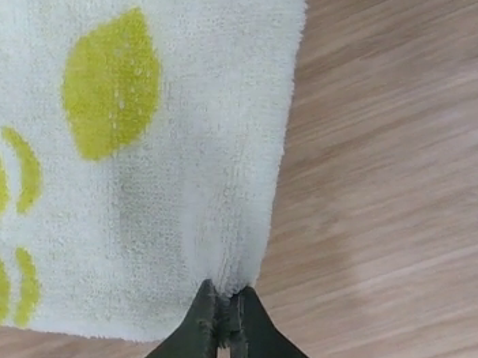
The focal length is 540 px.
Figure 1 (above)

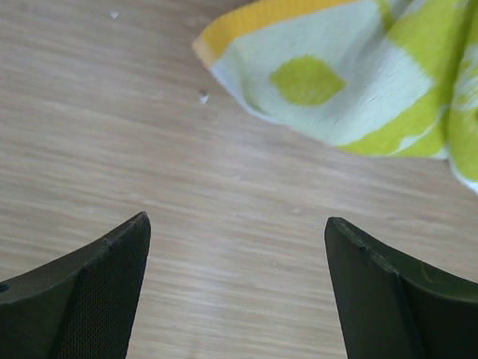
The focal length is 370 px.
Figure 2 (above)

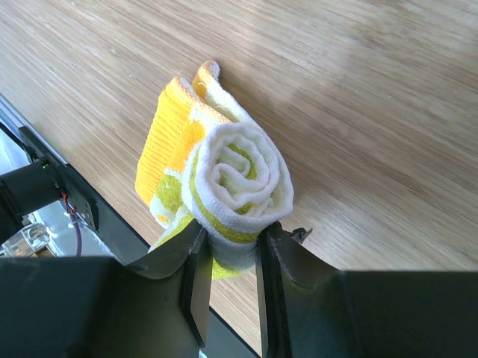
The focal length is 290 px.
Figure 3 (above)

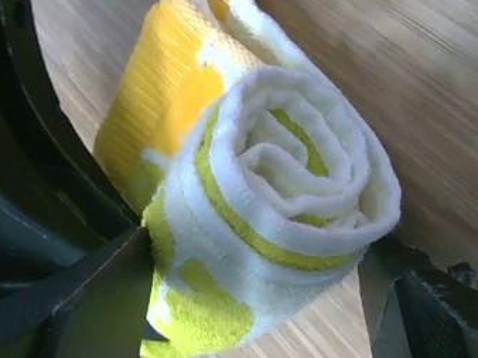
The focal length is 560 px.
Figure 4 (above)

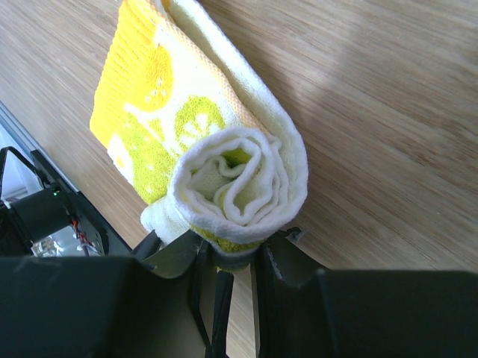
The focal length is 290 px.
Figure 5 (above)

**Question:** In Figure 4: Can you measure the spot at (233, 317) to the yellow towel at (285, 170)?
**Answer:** approximately 1.6 inches

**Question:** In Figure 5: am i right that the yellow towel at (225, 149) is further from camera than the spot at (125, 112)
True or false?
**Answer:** false

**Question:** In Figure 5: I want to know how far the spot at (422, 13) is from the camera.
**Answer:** approximately 3.0 inches

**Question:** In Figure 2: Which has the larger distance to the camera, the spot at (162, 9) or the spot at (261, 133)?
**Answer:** the spot at (261, 133)

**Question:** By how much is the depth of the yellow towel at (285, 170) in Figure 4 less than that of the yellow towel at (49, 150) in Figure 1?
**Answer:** 1.4 inches

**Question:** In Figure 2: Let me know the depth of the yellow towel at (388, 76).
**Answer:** approximately 7.6 inches

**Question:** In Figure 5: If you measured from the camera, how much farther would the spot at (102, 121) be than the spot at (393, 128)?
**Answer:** approximately 3.5 inches

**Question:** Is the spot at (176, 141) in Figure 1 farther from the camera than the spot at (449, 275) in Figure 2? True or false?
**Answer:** true

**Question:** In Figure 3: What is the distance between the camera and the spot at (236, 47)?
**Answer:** approximately 5.2 inches

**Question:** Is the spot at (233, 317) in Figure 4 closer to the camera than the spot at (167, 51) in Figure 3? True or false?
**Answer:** true

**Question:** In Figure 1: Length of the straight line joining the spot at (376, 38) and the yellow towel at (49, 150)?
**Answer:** approximately 3.9 inches

